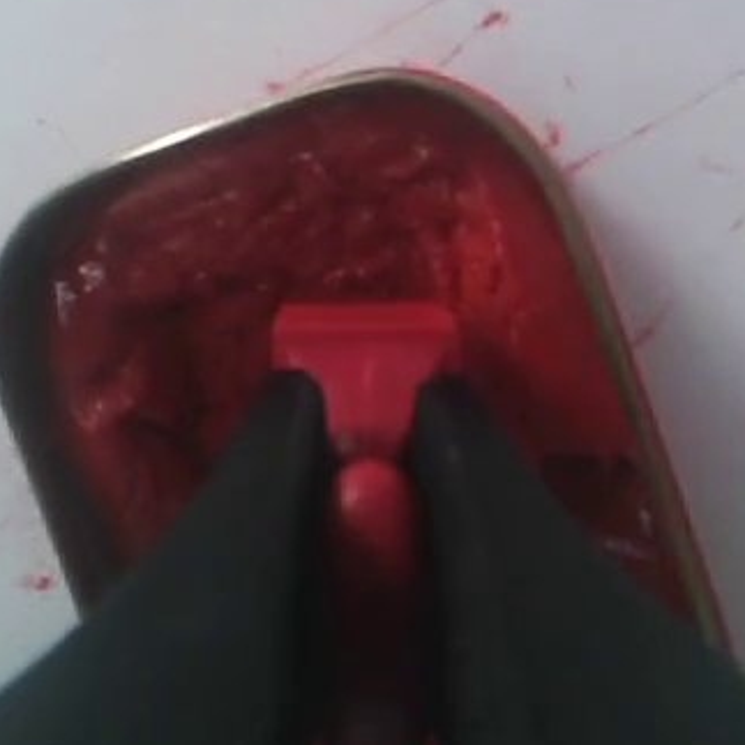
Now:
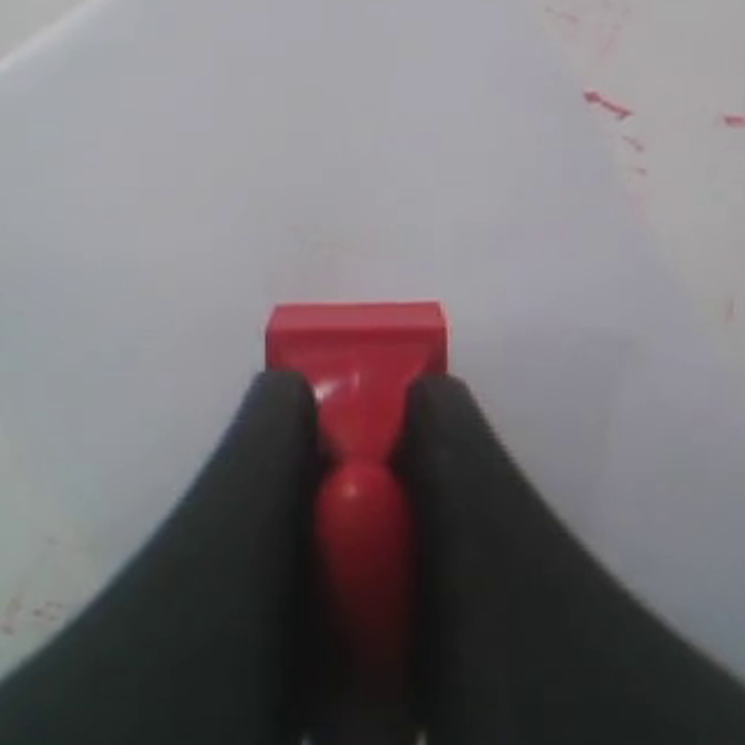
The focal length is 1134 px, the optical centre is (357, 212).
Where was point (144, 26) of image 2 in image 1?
out of view
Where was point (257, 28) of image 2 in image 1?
out of view
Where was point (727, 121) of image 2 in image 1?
out of view
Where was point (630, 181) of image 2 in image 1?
out of view
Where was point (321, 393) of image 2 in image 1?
moved
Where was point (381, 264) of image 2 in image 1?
out of view
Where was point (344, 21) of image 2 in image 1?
out of view
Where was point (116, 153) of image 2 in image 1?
out of view
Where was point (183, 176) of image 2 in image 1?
out of view
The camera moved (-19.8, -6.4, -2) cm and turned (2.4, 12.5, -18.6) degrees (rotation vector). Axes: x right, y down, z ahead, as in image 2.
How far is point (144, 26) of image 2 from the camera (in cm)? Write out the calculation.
Same point in image 1: out of view, so can't triangulate
Depth ≈ 17.8 cm
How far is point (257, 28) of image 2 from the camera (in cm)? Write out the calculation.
Same point in image 1: out of view, so can't triangulate
Depth ≈ 17.7 cm
